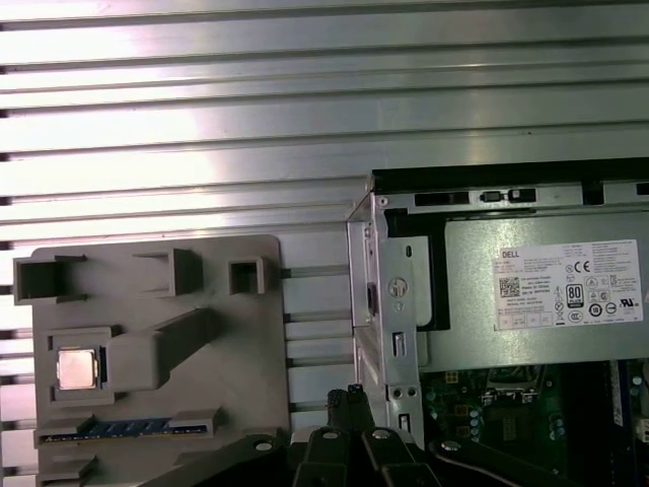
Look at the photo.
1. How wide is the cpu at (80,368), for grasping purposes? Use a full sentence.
To fit around the cpu at (80,368), the fingers should spread 3.3 cm.
